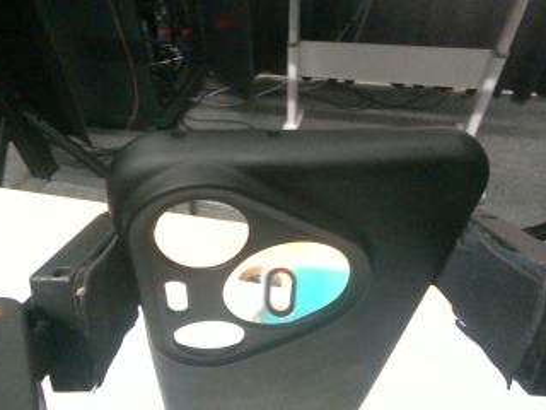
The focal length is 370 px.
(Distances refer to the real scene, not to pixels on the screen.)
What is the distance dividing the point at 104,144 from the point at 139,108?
24.1 cm

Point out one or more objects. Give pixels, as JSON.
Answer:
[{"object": "black phone case", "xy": [294, 257]}]

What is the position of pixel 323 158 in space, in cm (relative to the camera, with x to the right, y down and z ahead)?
(0.9, -0.9, 6.9)

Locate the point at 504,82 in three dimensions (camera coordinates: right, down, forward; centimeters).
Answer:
(115.5, -61.1, 190.6)

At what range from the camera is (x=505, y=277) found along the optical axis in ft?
0.244

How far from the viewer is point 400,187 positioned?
0.239ft

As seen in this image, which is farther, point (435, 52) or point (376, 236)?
point (435, 52)

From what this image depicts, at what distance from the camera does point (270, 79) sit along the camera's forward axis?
2079 mm

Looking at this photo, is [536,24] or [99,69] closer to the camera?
[99,69]

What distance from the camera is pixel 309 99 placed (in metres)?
1.949

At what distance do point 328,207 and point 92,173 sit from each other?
5.495 ft

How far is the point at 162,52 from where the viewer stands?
5.510 ft

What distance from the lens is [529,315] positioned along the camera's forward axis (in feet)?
0.229

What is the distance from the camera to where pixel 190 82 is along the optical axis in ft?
6.142

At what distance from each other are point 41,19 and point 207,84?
1.028m

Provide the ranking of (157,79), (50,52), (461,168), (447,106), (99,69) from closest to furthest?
(461,168), (50,52), (99,69), (157,79), (447,106)

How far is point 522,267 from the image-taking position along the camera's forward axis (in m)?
0.071

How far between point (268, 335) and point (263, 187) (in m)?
0.040
